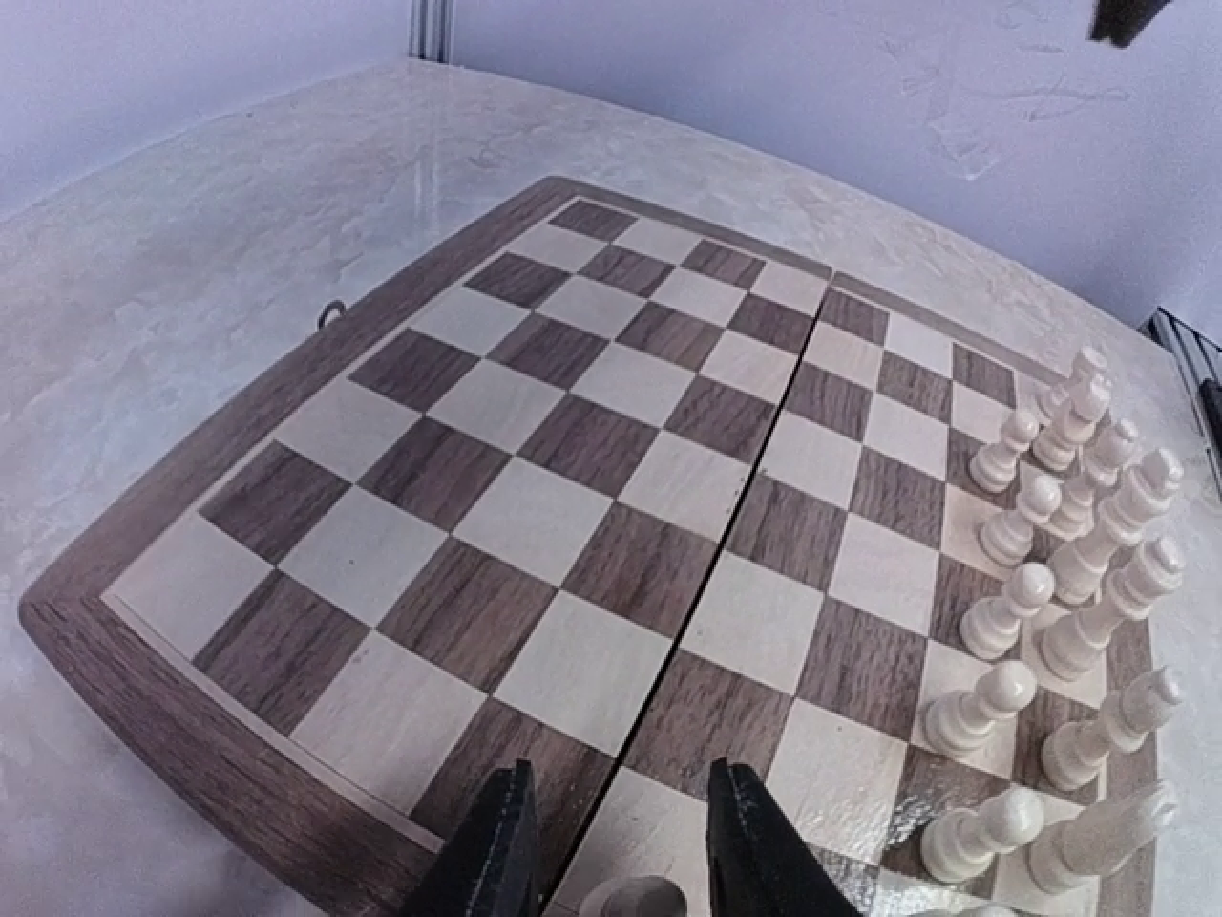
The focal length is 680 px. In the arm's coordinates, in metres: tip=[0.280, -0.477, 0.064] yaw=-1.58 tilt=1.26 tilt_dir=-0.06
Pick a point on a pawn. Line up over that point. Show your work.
Pawn: pixel (961, 841)
Going straight down, the gripper lands at: (602, 834)
Error right in the picture ≈ 0.071 m
Error up in the picture ≈ -0.009 m
Picture right, in the arm's axes = (cos(yaw), sin(yaw)) = (cos(-1.58), sin(-1.58)) = (-0.009, -1.000)
Picture up, in the arm's axes = (-sin(yaw), cos(yaw)) = (1.000, -0.009)
Move = error right · picture right + error up · picture up = 0.071 · (-0.009, -1.000) + (-0.009) · (1.000, -0.009) = (-0.010, -0.071) m
Goal = tip + move = (0.280, -0.477) + (-0.010, -0.071) = (0.270, -0.548) m
Length of the move = √((-0.010)² + (-0.071)²) = 0.072 m
Lined up before moving (within 0.02 m)? 0.072 ≥ 0.02, so no
